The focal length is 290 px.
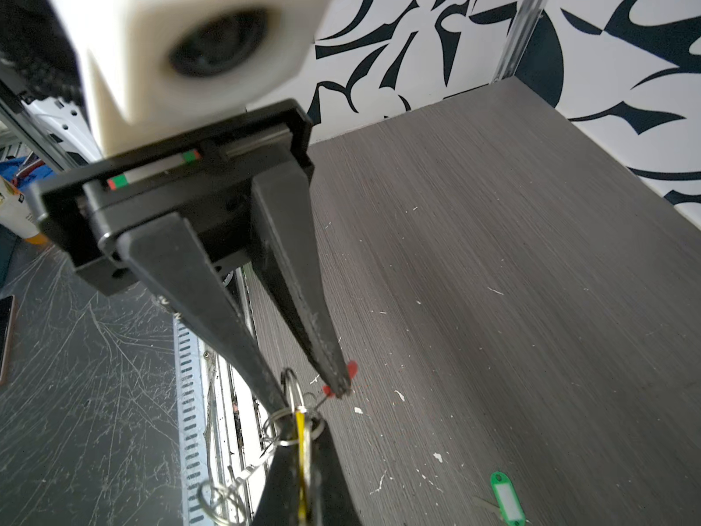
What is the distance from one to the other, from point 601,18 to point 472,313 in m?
0.572

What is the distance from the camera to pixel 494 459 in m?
0.384

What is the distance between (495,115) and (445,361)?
53.6 cm

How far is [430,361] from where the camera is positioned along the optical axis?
0.438 m

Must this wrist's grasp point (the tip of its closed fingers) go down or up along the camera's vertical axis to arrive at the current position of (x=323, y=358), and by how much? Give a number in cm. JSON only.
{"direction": "up", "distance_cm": 1.7}

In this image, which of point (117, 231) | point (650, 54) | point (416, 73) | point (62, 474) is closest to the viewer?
point (117, 231)

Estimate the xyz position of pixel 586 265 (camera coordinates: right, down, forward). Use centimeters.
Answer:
(35.6, 0.5, 51.9)

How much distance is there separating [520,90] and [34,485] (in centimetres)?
111.1

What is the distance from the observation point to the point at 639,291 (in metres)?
0.500

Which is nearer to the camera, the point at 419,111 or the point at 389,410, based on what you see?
the point at 389,410

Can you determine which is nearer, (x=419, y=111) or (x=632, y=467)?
(x=632, y=467)

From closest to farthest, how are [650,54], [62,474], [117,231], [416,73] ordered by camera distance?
[117,231] < [62,474] < [650,54] < [416,73]

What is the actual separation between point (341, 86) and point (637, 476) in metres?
0.743

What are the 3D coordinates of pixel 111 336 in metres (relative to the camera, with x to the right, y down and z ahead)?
(-0.400, 0.116, 0.433)

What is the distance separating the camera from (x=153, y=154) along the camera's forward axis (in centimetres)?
9.6

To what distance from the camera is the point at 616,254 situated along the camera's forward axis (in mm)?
530

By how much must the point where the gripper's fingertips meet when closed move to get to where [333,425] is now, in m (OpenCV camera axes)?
(-0.010, 0.151, 0.299)

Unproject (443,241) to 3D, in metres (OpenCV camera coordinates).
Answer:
(0.153, -0.033, 0.538)

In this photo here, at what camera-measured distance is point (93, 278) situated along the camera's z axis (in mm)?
103

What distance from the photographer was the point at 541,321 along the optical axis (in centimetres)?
47.2

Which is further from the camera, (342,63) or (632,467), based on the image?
(342,63)

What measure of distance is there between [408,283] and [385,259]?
0.055 metres

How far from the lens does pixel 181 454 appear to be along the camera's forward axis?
14.22 inches

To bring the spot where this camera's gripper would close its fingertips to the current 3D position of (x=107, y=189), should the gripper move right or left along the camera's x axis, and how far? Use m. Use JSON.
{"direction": "left", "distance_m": 0.064}

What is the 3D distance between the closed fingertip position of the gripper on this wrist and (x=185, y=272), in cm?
6.2

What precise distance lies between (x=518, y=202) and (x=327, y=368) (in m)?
0.574

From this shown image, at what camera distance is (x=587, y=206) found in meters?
0.577
